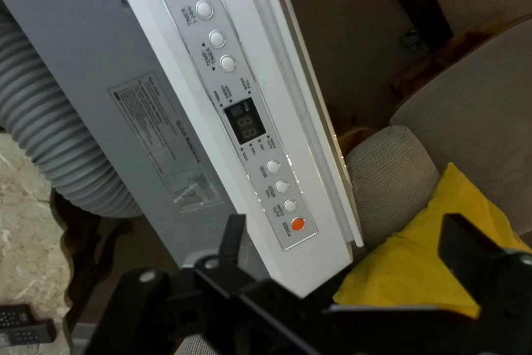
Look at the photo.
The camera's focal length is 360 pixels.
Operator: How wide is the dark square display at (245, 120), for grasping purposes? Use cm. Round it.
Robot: 3 cm
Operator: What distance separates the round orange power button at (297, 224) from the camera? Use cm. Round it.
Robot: 41 cm
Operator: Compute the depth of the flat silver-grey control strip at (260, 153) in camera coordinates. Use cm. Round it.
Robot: 37 cm
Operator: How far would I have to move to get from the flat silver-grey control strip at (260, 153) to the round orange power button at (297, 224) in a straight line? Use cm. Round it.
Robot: 10 cm
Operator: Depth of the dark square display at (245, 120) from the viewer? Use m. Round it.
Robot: 0.36 m
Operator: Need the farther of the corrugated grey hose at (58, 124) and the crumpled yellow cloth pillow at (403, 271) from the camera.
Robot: The crumpled yellow cloth pillow
